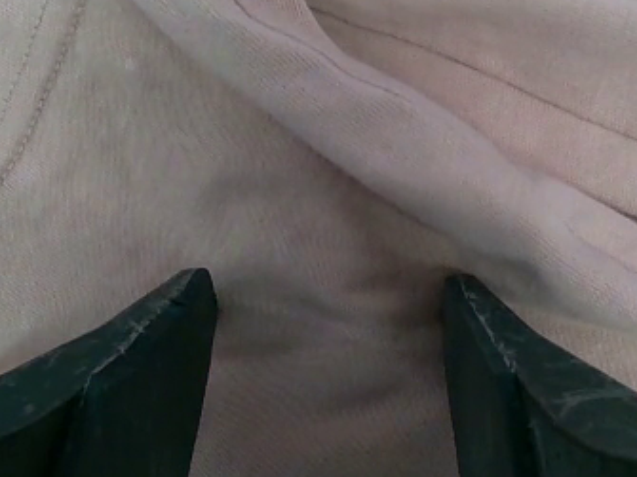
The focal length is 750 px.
| the cloth near (518,29) depth estimate (cm) | 14.8 |
| dist the cloth near (518,29) to the surface at (440,234) (cm) | 4.5 |
| direct distance the surface at (293,312)–the surface at (198,238) (cm) | 2.5 |
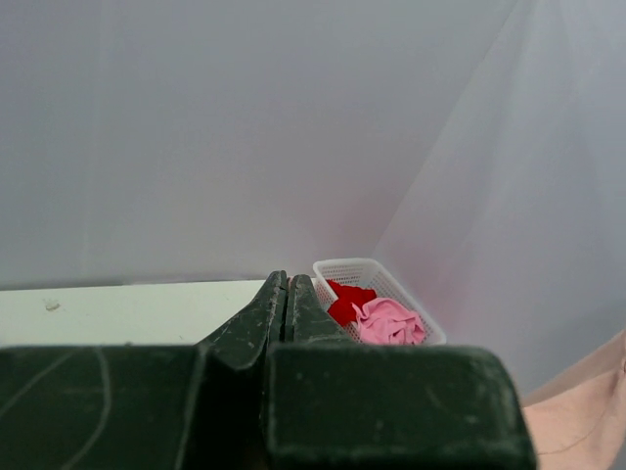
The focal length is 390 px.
| the basket near (344,264) depth estimate (cm) | 114.9 |
| dist the surface at (157,93) to the basket near (344,264) (cm) | 69.3 |
| direct distance the surface at (424,330)–the surface at (25,281) (cm) | 95.0 |
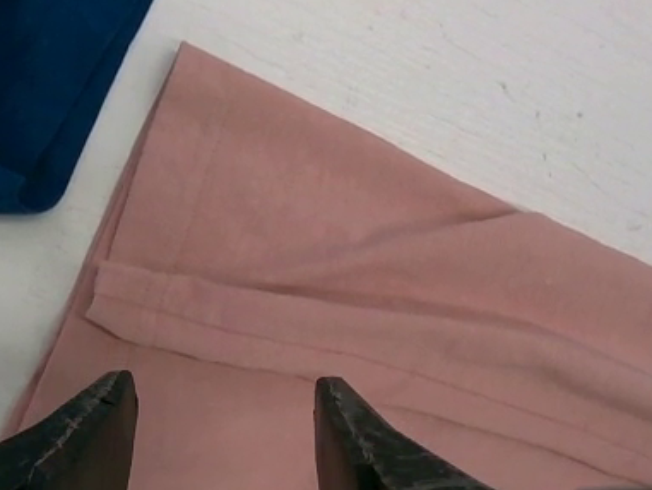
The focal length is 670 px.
| the hem near (276,309) depth estimate (cm) | 26.2 |
| dist the hem near (276,309) to the folded navy tee near (38,50) (cm) | 13.3 |
| direct distance the surface at (91,252)–the surface at (495,179) (cm) | 17.0 |
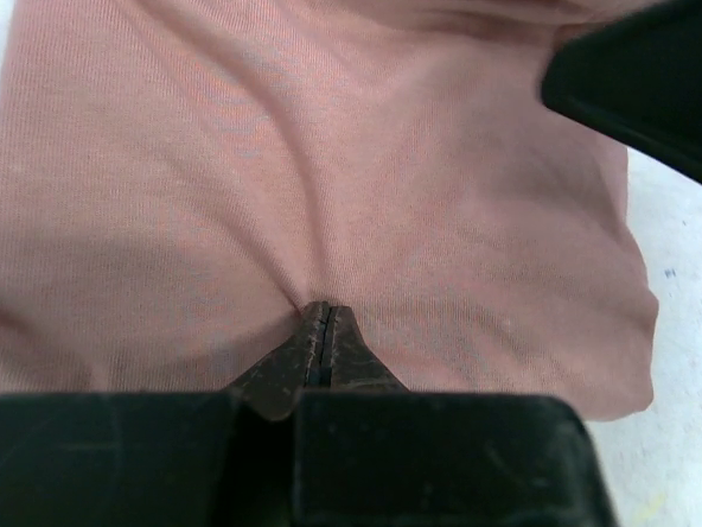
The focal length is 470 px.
| the cloth near (333,153) depth estimate (cm) | 14.7 |
| dist the cloth near (333,153) to the surface at (406,184) (cm) | 2.7 |
| direct distance the surface at (669,499)–the surface at (234,93) (cm) | 25.1 |
